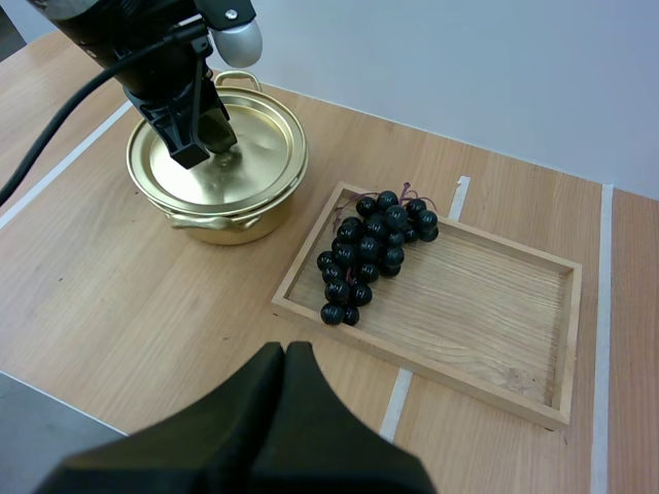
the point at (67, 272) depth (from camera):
0.396 meters.
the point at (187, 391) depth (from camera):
0.338 meters.
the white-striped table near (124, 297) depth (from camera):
0.383 meters.
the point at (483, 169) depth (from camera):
0.490 meters.
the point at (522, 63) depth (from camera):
0.411 meters.
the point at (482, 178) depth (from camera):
0.481 meters.
